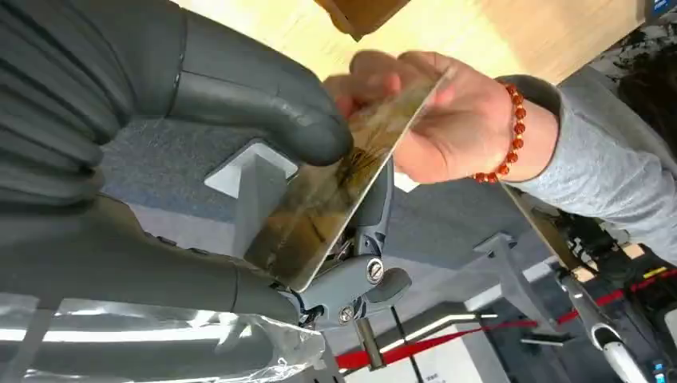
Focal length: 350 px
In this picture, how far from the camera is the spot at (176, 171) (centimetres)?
139.6

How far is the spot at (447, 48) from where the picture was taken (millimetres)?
382

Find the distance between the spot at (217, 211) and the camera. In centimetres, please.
169.9

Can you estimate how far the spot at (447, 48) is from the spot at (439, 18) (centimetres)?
4.0

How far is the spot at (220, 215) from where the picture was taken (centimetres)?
173.0

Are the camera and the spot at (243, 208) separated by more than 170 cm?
no

